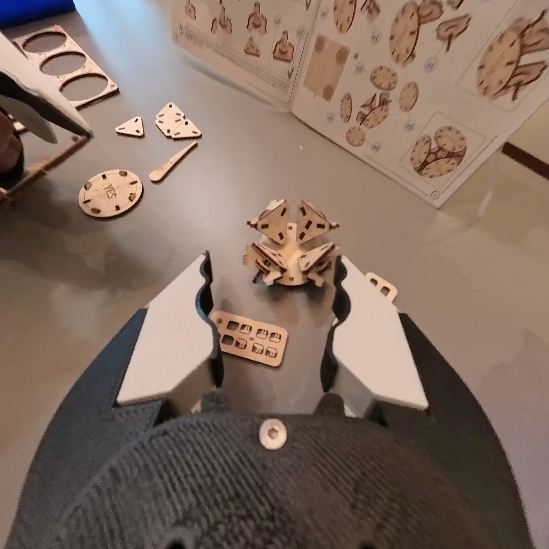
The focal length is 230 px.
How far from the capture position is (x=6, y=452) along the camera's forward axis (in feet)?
0.427

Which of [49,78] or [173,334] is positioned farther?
[49,78]

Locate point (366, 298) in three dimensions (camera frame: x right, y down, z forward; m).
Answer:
(0.038, 0.010, 0.095)

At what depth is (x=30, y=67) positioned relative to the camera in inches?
4.69

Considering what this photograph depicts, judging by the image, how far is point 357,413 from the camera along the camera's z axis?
2.72 inches

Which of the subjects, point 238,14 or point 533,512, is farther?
point 238,14

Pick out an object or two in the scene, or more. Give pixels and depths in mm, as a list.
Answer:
- small slotted card (252,341): 152 mm

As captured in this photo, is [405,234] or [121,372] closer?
[121,372]

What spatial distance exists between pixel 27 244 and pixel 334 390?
0.819ft

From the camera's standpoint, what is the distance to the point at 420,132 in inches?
7.26

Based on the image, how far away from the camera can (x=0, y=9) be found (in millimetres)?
298

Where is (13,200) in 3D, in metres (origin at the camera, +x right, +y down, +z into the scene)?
(-0.227, -0.065, 0.200)

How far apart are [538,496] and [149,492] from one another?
20.0 centimetres

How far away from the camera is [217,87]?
0.267 meters

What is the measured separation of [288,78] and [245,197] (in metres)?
0.136

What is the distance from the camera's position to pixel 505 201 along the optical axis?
203mm

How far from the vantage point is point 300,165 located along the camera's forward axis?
0.721 feet

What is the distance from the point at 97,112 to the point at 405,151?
31.4 cm
